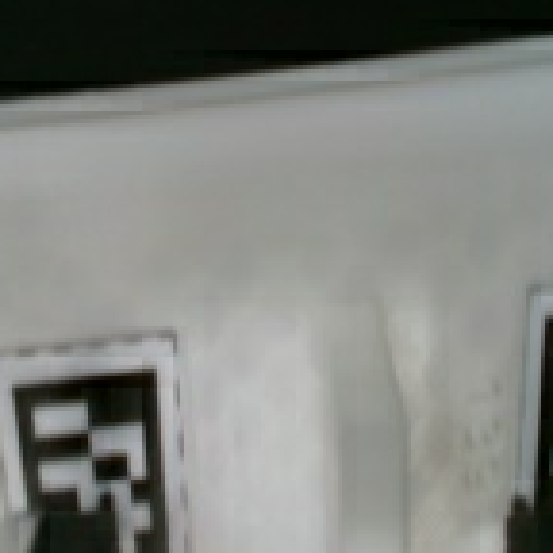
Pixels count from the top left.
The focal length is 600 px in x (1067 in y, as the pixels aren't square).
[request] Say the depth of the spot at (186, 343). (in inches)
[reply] 3.3 inches
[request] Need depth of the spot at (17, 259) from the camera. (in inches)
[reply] 3.1 inches
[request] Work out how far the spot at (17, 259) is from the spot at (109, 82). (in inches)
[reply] 0.7 inches
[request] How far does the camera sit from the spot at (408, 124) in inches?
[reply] 3.1 inches
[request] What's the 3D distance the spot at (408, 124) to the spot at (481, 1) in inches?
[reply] 0.7 inches
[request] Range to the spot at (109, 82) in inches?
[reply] 3.4 inches
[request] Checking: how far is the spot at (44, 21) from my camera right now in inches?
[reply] 3.3 inches
